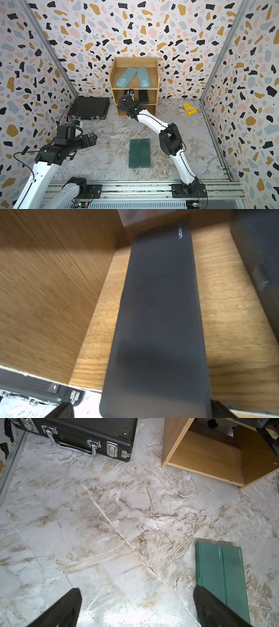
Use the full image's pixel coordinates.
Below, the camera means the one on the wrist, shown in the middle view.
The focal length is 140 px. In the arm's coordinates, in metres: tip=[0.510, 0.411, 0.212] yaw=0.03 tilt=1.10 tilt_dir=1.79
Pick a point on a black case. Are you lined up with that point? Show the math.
Black case: pixel (158, 324)
Spot straight below the gripper: (148, 411)
Gap right in the picture ≈ 0.016 m
Gap up in the picture ≈ 0.058 m
Picture right, in the arm's axes = (cos(yaw), sin(yaw)) = (cos(0.03), sin(0.03)) = (1.000, 0.030)
Picture up, in the arm's axes = (-sin(yaw), cos(yaw)) = (-0.030, 1.000)
Move = gap right * picture right + gap up * picture up = 0.016 * (1.000, 0.030) + 0.058 * (-0.030, 1.000) = (0.014, 0.058) m
Goal = tip + move = (0.510, 0.411) + (0.014, 0.058) = (0.524, 0.469) m
Distance to move = sqrt(0.014^2 + 0.058^2) = 0.060 m
Lined up (within 0.02 m)? 0.060 >= 0.02, so no
